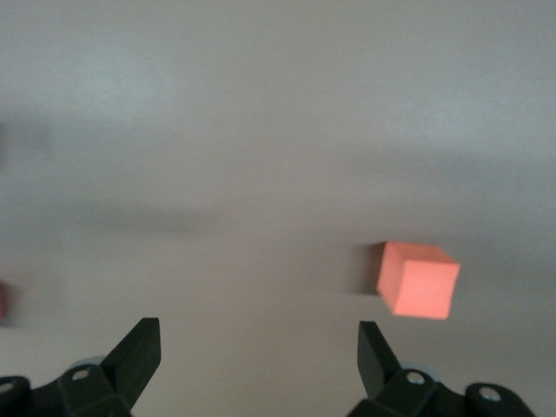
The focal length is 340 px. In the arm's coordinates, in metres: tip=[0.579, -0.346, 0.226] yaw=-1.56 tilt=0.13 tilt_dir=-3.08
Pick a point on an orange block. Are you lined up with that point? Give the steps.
Orange block: at (418, 277)
Where the gripper would land: (270, 222)
Error right in the image ≈ 0.153 m
Error up in the image ≈ -0.047 m
Image right, in the arm's axes = (cos(yaw), sin(yaw)) = (cos(-1.56), sin(-1.56)) = (0.011, -1.000)
Image up, in the arm's axes = (-sin(yaw), cos(yaw)) = (1.000, 0.011)
Move = error right * image right + error up * image up = 0.153 * (0.011, -1.000) + (-0.047) * (1.000, 0.011) = (-0.045, -0.154) m
Goal = tip + move = (0.579, -0.346) + (-0.045, -0.154) = (0.534, -0.500) m
Distance to move = sqrt((-0.045)^2 + (-0.154)^2) = 0.160 m
Lined up (within 0.02 m)? 0.160 >= 0.02, so no
